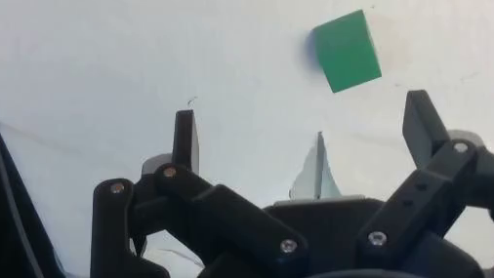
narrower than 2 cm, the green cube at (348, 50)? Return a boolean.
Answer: False
